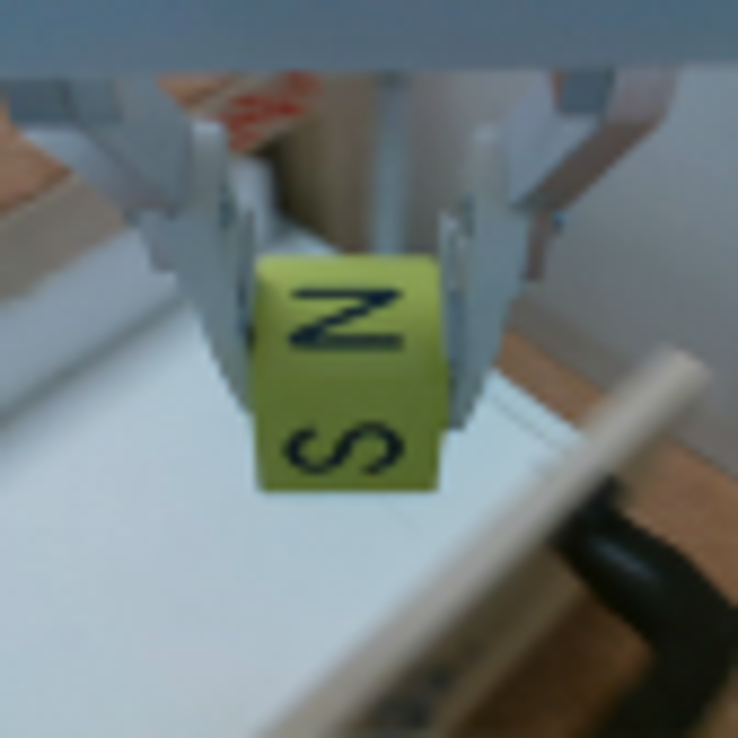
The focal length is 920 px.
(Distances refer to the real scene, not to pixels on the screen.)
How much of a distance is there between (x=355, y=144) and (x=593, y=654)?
0.282 m

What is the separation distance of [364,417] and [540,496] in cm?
13.1

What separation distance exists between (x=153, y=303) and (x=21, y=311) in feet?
0.223

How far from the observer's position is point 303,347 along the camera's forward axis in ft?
0.616

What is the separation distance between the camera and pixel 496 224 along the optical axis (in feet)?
0.501

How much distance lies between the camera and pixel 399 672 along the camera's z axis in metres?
0.287

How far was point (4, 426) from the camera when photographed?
1.376ft

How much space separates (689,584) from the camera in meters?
0.309

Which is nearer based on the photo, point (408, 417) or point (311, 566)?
point (408, 417)

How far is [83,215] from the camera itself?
39.4 cm

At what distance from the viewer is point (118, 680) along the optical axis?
0.350 m

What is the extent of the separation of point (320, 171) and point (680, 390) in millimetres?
238

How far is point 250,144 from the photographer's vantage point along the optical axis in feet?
1.457

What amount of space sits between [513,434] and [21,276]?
0.726ft

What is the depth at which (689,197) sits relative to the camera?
417 millimetres

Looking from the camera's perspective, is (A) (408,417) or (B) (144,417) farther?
(B) (144,417)

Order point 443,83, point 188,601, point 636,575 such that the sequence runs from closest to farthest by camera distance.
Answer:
point 636,575 < point 188,601 < point 443,83

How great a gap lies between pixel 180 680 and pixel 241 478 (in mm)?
88

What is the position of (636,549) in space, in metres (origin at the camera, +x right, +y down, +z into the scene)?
(0.088, 0.061, 0.315)

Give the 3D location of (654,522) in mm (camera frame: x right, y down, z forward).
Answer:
(147, 81, 493)

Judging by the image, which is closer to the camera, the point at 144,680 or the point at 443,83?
the point at 144,680

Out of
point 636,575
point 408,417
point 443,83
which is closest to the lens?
point 408,417

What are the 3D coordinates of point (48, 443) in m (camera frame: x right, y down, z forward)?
(-0.147, 0.033, 0.415)
